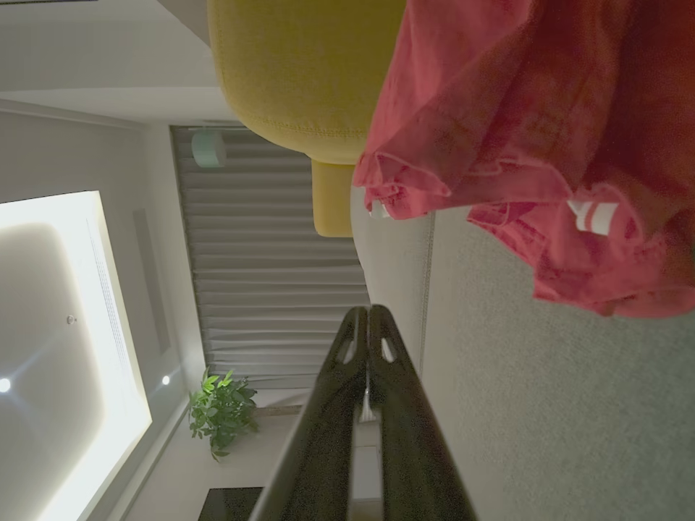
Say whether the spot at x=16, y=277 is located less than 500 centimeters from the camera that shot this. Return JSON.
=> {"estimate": true}
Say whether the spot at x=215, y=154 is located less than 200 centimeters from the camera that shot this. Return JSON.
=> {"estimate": false}
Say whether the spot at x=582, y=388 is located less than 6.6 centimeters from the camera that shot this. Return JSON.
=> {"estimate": false}
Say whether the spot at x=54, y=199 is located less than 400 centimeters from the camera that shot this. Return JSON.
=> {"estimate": true}
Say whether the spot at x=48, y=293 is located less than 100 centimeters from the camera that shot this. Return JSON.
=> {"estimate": false}
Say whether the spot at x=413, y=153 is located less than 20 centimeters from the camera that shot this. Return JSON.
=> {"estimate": true}
